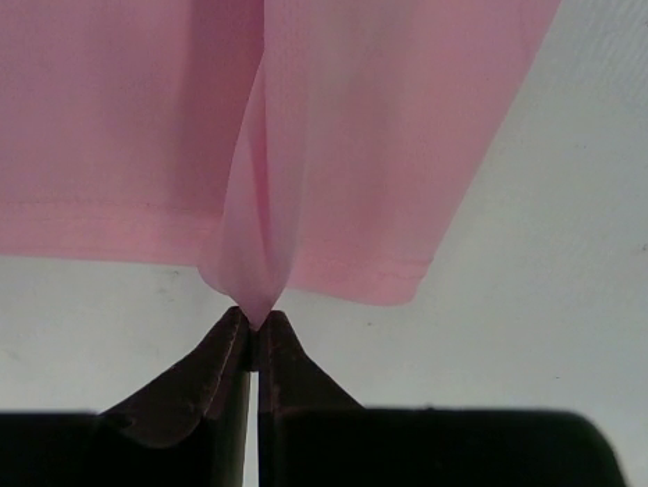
<question>distance from camera to pixel (77, 245)?</question>
<answer>About 181 millimeters.</answer>
<question>Which object has the greater depth, pixel (139, 319) or pixel (534, 70)?</question>
<answer>Pixel (139, 319).</answer>
<question>Quick one: how much further out is pixel (121, 358) than pixel (168, 217)?</question>
<answer>About 36 millimeters.</answer>
